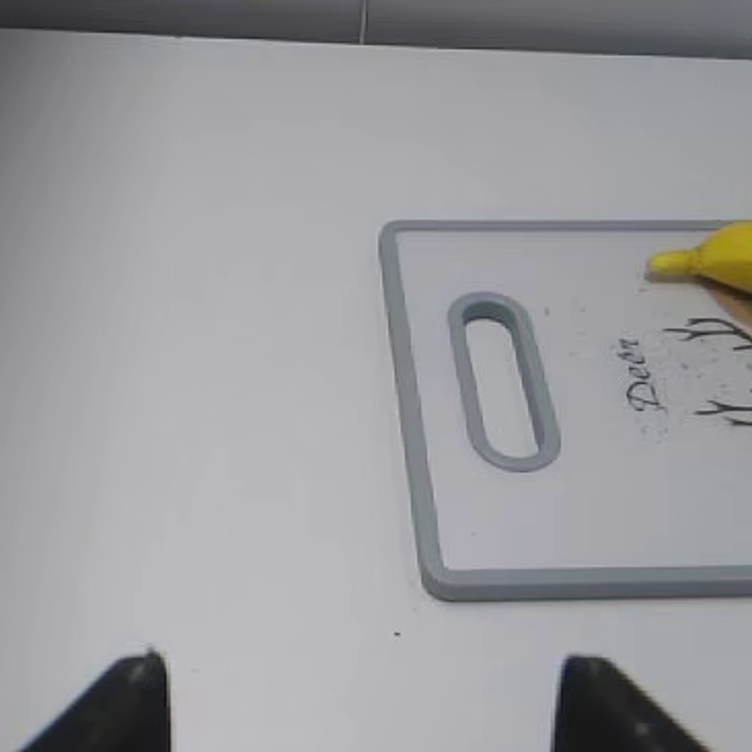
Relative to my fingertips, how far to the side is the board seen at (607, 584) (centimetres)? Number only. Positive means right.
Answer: 9.9
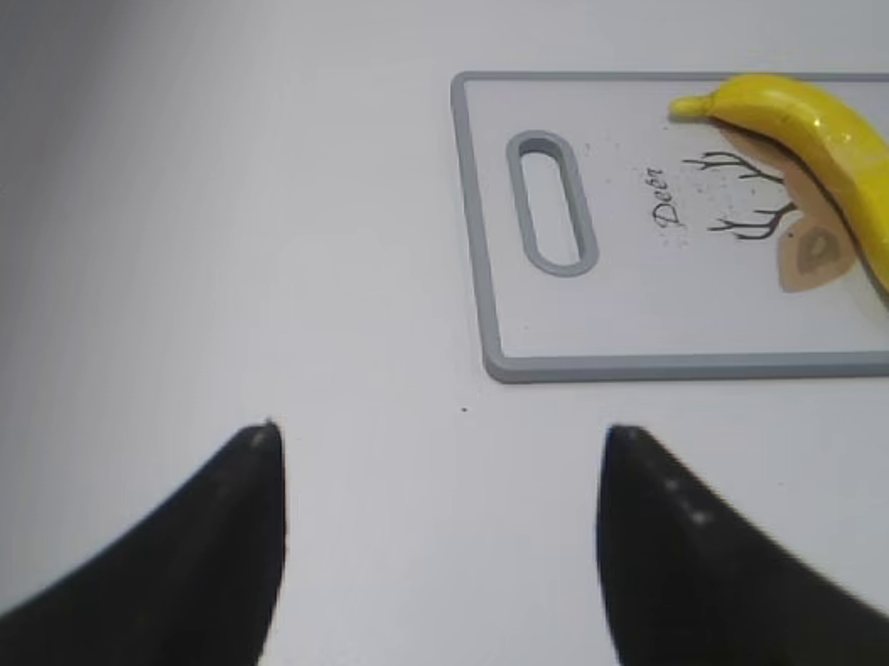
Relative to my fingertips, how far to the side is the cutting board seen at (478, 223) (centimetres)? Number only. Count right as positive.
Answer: 2.4
